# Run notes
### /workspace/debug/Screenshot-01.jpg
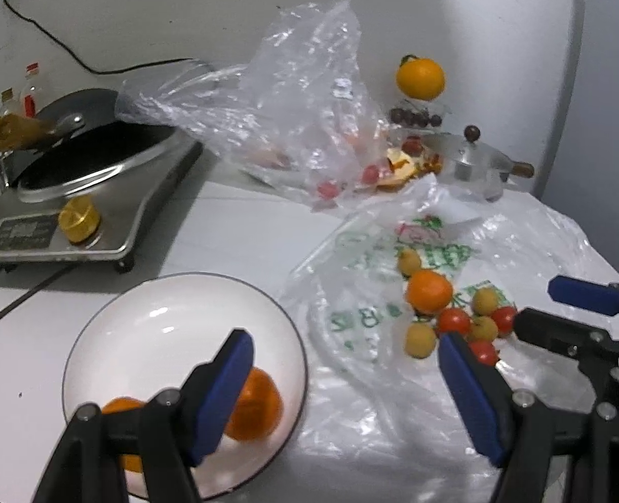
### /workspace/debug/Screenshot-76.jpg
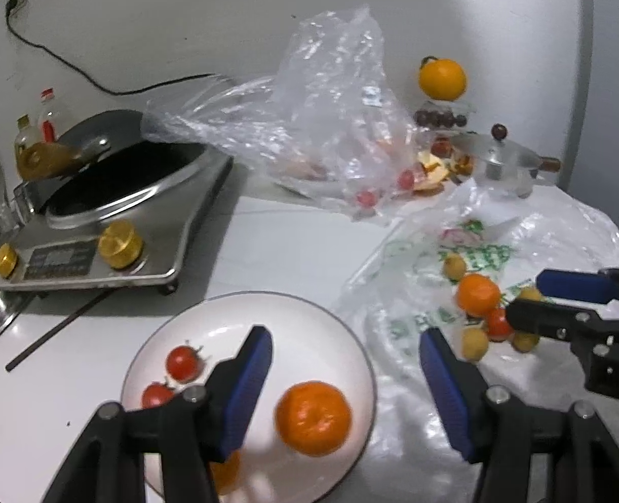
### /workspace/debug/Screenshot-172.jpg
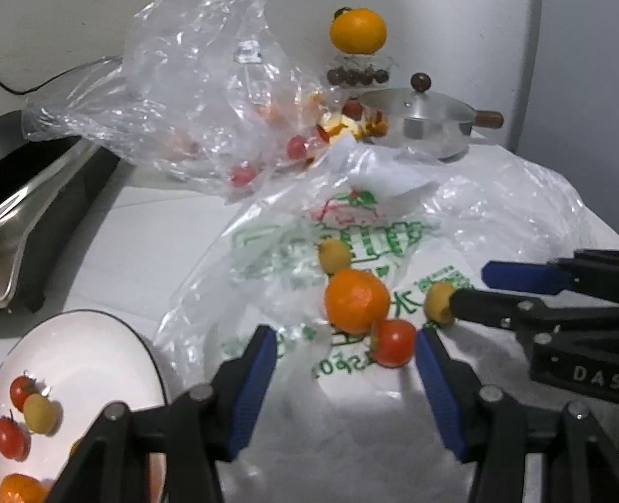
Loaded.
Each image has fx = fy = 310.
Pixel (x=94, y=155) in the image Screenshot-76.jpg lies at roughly 13.5 inches from the camera.
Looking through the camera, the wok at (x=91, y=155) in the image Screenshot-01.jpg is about 12.1 inches away.
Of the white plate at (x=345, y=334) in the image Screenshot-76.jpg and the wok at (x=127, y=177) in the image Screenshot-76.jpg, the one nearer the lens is the white plate.
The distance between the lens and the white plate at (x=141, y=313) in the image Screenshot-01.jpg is 8.8 inches.
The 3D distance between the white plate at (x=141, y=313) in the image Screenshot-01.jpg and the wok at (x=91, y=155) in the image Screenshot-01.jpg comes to 9.3 inches.
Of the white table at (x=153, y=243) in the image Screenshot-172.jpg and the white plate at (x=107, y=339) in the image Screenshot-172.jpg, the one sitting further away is the white table.
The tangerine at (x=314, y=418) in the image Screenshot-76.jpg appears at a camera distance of 5.8 inches.
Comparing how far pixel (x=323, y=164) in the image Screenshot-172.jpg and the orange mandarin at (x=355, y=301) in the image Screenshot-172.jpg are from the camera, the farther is pixel (x=323, y=164) in the image Screenshot-172.jpg.
